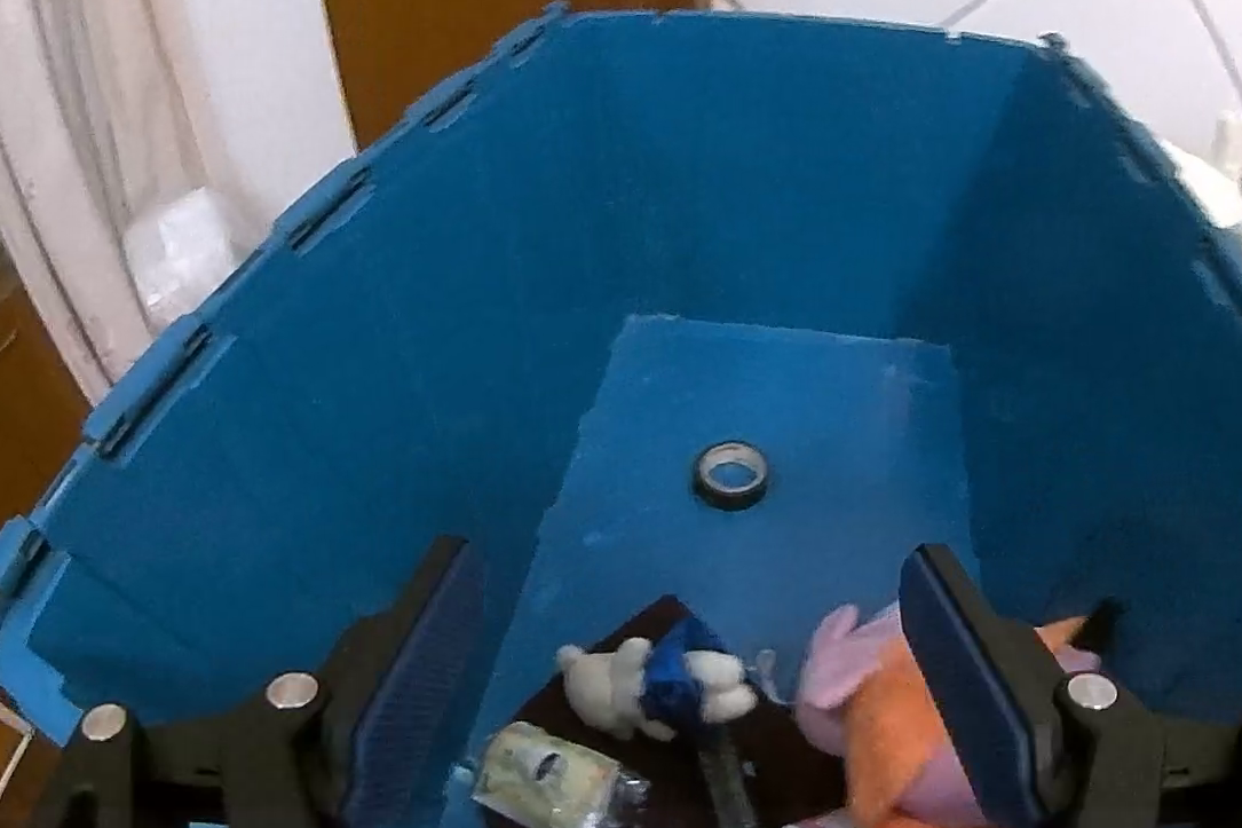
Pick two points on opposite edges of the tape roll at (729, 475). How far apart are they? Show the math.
Physical span: about 5.7 cm
Edges: (693, 475), (769, 475)
Span in the image = 769 - 693 = 76 px
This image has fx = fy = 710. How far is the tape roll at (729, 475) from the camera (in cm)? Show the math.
Distance = focal length * physical span / span in the image = 710 * 5.7 / 76 = 53.2 cm
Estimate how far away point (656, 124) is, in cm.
55.3
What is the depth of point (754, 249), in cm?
61.3
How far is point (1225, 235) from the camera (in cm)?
22.6
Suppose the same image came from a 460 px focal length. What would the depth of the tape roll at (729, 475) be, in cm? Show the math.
Distance = focal length * physical span / span in the image = 460 * 5.7 / 76 = 34.5 cm
